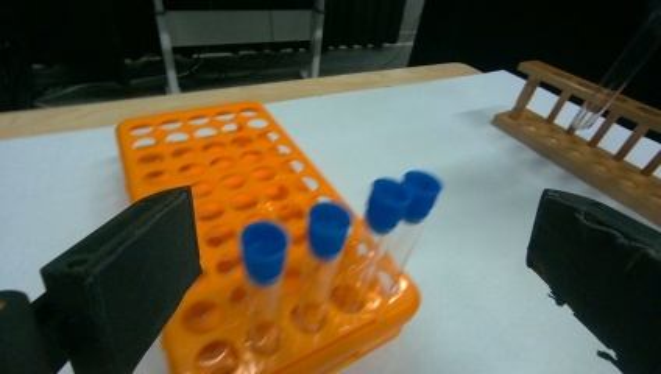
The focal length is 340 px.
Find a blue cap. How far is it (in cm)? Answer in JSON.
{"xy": [265, 242], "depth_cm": 11.1}
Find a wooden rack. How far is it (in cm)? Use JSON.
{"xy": [627, 183], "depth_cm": 36.1}
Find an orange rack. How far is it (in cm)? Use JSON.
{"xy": [219, 150], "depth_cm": 26.4}
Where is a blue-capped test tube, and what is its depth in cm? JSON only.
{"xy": [329, 220], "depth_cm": 12.1}
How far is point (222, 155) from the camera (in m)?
0.255
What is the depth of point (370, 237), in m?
0.143
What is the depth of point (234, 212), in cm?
21.1
